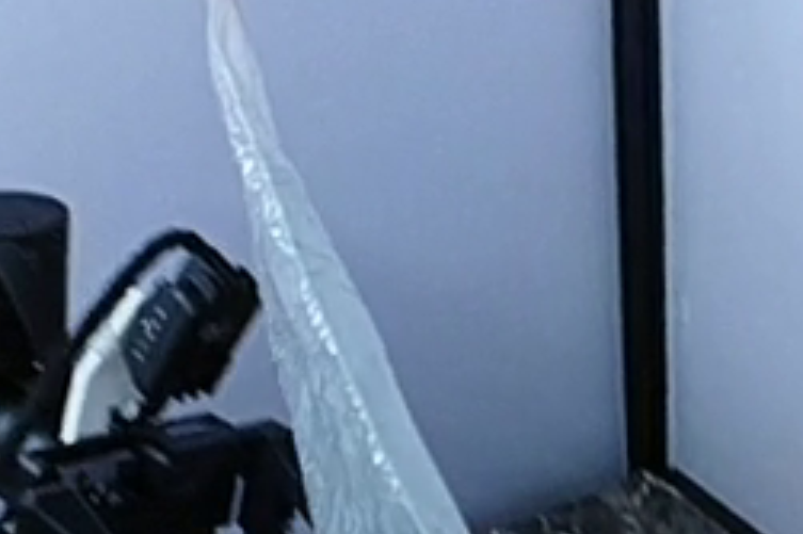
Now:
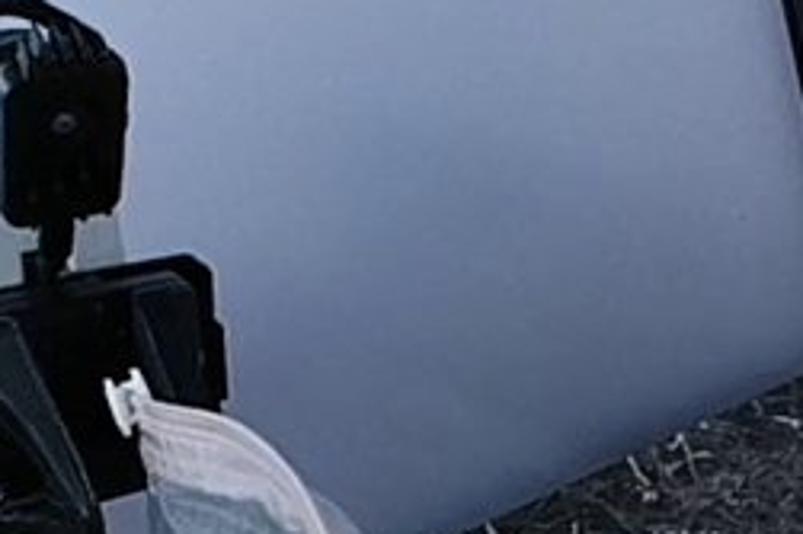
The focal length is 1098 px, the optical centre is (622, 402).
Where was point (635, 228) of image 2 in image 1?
[455, 354]
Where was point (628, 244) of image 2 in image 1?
[447, 367]
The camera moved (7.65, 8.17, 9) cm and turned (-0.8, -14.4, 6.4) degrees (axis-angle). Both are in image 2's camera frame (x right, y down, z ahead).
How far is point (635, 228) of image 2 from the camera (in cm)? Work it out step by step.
Match in image 1: (455, 354)
Lens distortion: small
Without the rotation = (455, 354) rotated by (0.8, 14.4, -6.4) degrees = (727, 342)
Disparity in y = 342 - 228 = 114 px
Pixels from centre = 342 - 402 = -60 px
Depth = (focal length * move down - pixels from centre * move ahead) / disparity = (1098 * 8.17 - (-60) * 9) / 114 = (8970.66 - (-540)) / 114 = 9510.66 / 114 = 83.4 cm
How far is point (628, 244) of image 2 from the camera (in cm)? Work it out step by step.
Match in image 1: (447, 367)
Lens distortion: small
Without the rotation = (447, 367) rotated by (0.8, 14.4, -6.4) degrees = (720, 356)
Disparity in y = 356 - 244 = 112 px
Pixels from centre = 356 - 402 = -46 px
Depth = (focal length * move down - pixels from centre * move ahead) / disparity = (1098 * 8.17 - (-46) * 9) / 112 = (8970.66 - (-414)) / 112 = 9384.66 / 112 = 83.8 cm
